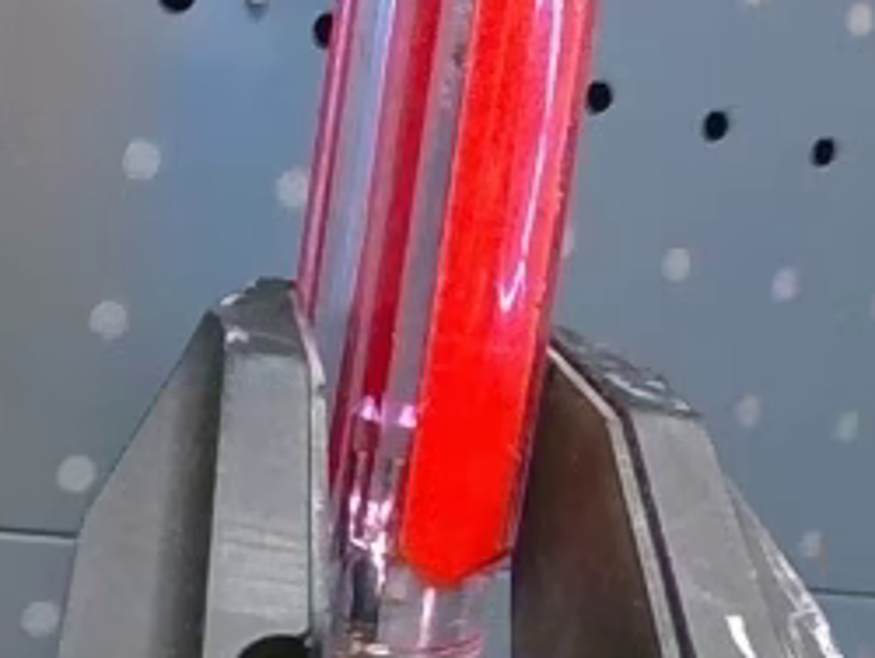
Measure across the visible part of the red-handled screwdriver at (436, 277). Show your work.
True span ~ 3.2 cm
Endpoints: (302, 258), (552, 294)
Apparent span = sqrt((552 - 302)**2 + (294 - 258)**2) = 253 px
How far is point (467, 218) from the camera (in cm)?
15.7
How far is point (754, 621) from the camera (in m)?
0.126
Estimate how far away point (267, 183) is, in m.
0.220
